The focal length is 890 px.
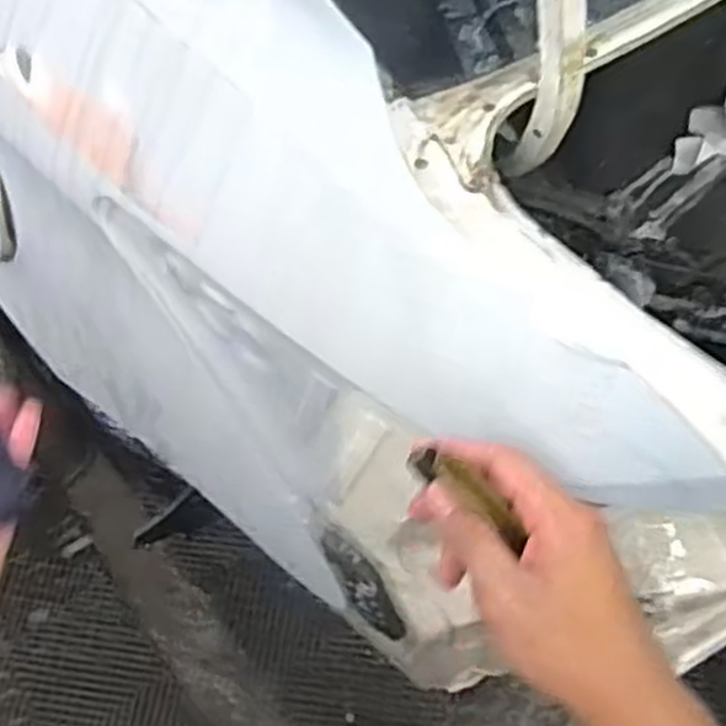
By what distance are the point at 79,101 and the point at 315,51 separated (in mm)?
194

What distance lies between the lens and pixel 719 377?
1.751 feet

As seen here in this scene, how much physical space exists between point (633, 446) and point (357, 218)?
0.686 ft

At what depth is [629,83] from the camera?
1.13m

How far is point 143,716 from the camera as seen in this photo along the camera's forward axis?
134.9cm

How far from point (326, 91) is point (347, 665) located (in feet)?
3.46

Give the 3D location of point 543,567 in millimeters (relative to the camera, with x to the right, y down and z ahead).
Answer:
(77, 88, 398)

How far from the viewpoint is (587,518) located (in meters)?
0.39

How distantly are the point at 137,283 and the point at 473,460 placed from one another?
35.0cm

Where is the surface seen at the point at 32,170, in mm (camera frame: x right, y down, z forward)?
(-269, -157, 699)

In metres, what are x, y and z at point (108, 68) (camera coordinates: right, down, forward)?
(-0.183, -0.212, 0.618)

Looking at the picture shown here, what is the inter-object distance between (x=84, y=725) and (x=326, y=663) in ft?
1.23

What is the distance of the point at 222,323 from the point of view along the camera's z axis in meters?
0.64

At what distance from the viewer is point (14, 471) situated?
499 mm

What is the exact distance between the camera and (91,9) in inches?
24.33

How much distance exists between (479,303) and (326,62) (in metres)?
0.18

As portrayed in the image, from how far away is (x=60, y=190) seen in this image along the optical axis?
0.68m

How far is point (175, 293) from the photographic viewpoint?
0.65 metres
